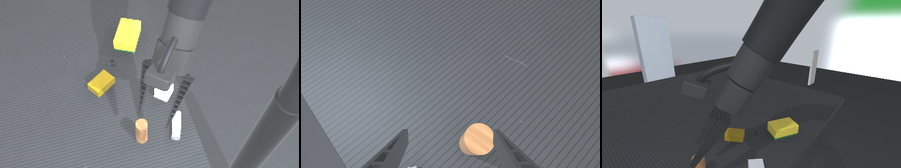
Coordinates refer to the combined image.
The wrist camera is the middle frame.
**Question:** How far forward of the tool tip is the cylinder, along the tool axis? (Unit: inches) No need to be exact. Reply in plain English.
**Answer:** The gripper's remaining advance to be level with the cylinder is 1 inch.

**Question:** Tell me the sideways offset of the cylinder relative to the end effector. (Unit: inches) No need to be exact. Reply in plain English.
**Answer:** The lateral shift required before the jaws line up with the cylinder is 1 inch right.

